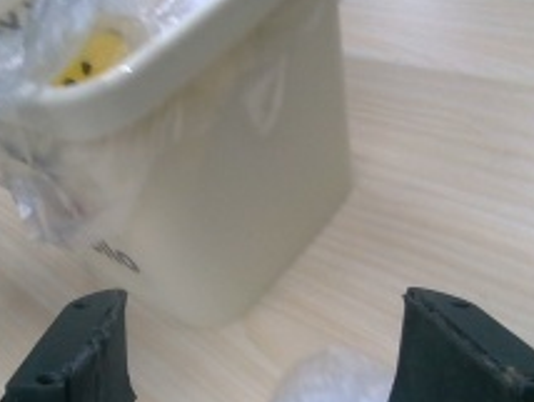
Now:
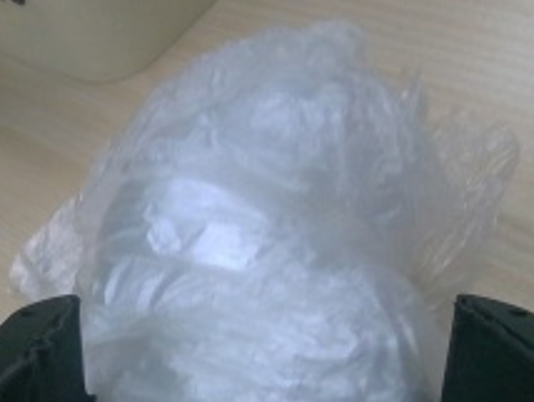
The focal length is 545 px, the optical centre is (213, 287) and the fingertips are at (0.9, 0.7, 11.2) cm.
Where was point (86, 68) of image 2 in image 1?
[189, 318]
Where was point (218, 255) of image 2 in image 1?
out of view
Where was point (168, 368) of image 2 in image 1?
out of view
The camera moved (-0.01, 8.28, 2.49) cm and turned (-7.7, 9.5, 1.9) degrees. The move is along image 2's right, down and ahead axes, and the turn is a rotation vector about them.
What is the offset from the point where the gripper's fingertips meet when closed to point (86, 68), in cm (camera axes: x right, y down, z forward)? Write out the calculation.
In image 1: (189, 318)
Lens distortion: small
Corrected for the turn = (189, 318) rotated by (7.7, -9.5, -1.9) degrees = (97, 247)
Shift in y = 247 − 68 = 179 px
Pixels from centre = 247 − 287 = -40 px
Depth = (focal length × move down − pixels from centre × move ahead) / shift = (545 × 8.28 − (-40) × 2.49) / 179 = (4512.6 − (-99.6)) / 179 = 4612.2 / 179 = 25.8 cm
Right of the camera = (x − centre x) × depth / focal length = (86 − 213) × 25.8 / 545 = -6.0 cm
Down from the camera = (y − centre y) × depth / focal length = (68 − 287) × 25.8 / 545 = -10.4 cm
Offset = (right, down, depth) − fingertips = (-6.0, -10.4, 25.8) − (0.9, 0.7, 11.2) = (-6.9, -11.1, 14.6) cm
Is that point where the fingertips would close? no
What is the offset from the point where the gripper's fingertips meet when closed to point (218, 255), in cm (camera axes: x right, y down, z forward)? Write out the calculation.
In image 1: out of view, so can't triangulate
Depth by eye ≈ 10.4 cm
Right of the camera = (x − centre x) × depth / focal length = (218 − 213) × 10.4 / 545 = 0.1 cm
Down from the camera = (y − centre y) × depth / focal length = (255 − 287) × 10.4 / 545 = -0.6 cm
Offset = (right, down, depth) − fingertips = (0.1, -0.6, 10.4) − (0.9, 0.7, 11.2) = (-0.8, -1.3, -0.8) cm
Is that point where the fingertips would close? maybe
